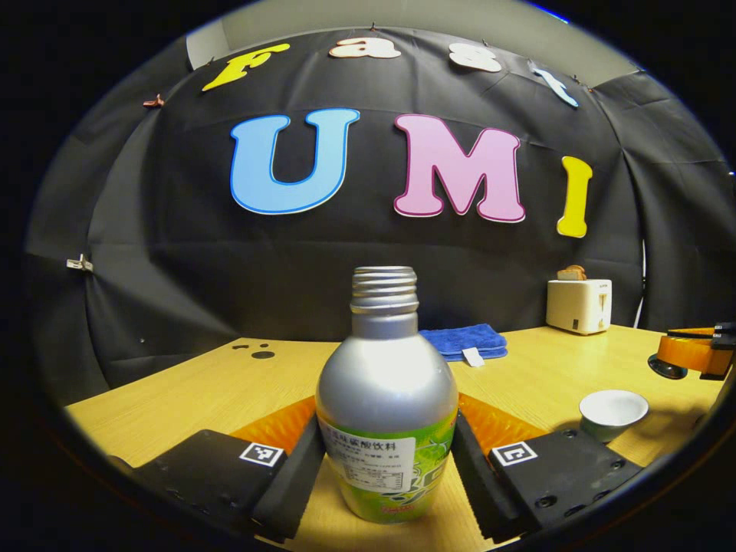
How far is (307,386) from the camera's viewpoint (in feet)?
1.177

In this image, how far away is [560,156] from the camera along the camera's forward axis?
503 mm

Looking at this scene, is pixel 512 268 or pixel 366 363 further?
pixel 512 268

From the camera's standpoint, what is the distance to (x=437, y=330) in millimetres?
598

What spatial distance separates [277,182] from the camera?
487mm

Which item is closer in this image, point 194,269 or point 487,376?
point 487,376

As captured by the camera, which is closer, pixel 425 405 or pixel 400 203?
pixel 425 405

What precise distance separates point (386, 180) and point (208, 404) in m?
0.585

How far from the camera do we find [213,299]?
0.541 m

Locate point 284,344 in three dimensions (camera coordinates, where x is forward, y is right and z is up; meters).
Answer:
(0.567, -0.210, -0.192)

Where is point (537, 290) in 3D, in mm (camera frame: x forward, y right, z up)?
(598, 496, -46)

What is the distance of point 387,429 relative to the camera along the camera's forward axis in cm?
7.6

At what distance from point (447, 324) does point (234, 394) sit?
1.691ft

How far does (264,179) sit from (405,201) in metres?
0.328

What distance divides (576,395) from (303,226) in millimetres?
629

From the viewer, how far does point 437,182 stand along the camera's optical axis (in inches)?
20.03

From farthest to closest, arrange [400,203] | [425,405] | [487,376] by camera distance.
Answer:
1. [400,203]
2. [487,376]
3. [425,405]

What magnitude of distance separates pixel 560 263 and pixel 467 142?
495mm

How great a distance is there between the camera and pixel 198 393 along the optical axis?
0.282 metres

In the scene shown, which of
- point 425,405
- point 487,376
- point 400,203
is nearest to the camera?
point 425,405

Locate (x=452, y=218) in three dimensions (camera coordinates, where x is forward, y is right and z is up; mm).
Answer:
(535, 196, 155)

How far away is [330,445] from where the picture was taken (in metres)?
0.089

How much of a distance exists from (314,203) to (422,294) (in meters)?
0.344
